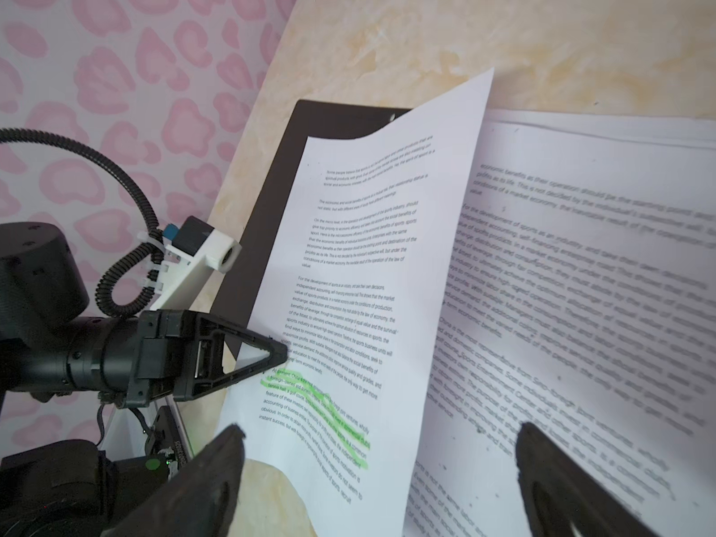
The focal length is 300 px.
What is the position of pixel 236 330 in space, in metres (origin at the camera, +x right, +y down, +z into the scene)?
(-0.103, 0.049, 0.266)

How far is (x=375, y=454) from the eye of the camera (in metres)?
0.203

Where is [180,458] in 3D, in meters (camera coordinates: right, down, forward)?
(-0.218, 0.221, 0.388)

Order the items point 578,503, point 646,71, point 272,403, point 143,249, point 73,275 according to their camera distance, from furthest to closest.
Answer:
point 272,403, point 143,249, point 73,275, point 646,71, point 578,503

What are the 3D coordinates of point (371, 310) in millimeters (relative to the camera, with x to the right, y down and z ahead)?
(11, 31, 234)

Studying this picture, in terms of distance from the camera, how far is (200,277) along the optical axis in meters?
0.279

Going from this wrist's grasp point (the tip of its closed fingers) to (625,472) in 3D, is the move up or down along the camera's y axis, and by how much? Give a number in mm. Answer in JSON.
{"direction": "down", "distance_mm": 33}

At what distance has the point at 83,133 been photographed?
0.480m

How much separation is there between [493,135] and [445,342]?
0.137 meters

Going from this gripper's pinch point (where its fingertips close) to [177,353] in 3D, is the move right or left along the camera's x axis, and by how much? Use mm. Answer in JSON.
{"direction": "left", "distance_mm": 144}

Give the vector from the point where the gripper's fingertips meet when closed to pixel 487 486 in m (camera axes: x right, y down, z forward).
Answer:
(0.065, 0.060, 0.064)

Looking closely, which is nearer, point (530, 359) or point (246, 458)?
point (530, 359)

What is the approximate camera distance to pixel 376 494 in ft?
0.647

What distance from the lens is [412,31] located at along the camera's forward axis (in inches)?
11.53

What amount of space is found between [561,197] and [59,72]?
0.635 m

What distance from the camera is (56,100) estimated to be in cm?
45.2

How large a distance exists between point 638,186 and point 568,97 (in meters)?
0.072

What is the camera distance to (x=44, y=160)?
18.37 inches

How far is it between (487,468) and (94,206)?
640mm

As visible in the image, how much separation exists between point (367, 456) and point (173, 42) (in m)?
0.623

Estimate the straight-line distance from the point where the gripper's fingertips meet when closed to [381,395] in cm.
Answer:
12.0

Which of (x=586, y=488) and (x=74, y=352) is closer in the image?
(x=586, y=488)

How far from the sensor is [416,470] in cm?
18.5

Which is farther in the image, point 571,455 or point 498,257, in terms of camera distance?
point 498,257

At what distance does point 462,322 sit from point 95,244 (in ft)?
2.016

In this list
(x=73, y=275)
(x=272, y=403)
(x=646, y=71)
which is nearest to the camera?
(x=646, y=71)

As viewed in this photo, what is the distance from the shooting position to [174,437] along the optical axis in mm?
412
